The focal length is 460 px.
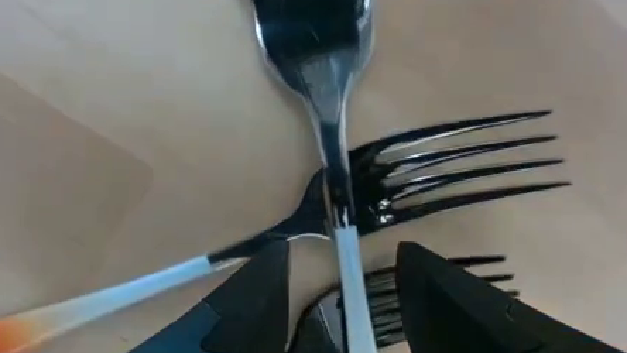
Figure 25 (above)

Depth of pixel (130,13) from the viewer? 0.100 metres
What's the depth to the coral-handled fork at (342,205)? 0.109 metres
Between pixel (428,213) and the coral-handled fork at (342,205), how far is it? 0.022 metres
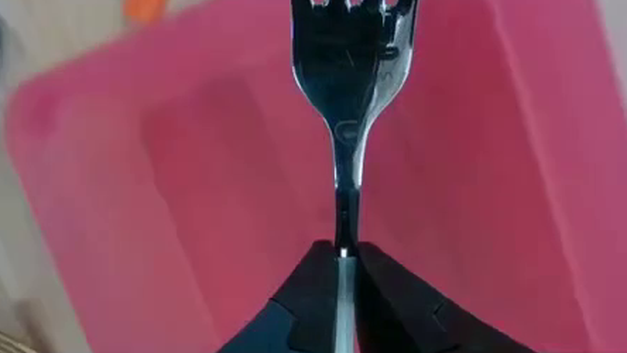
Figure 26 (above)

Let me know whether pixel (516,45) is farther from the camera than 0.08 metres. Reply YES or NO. YES
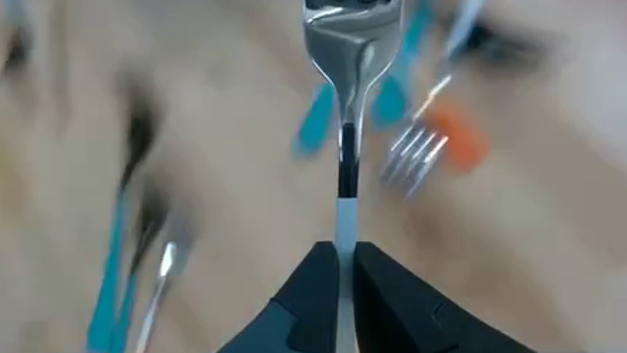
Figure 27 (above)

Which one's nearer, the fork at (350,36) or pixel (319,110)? the fork at (350,36)
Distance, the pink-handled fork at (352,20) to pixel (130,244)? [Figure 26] 0.179 metres
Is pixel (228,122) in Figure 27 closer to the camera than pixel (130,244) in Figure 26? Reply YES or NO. NO
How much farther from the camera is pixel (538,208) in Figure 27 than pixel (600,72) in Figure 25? 0.134 metres
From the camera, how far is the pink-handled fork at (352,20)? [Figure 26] 0.098 metres
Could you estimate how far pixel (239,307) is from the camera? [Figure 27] 0.283 metres
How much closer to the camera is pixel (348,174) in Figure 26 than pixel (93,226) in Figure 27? 0.229 metres
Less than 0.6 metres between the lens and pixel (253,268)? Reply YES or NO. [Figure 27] YES
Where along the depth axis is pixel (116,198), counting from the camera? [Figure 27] 0.327 metres
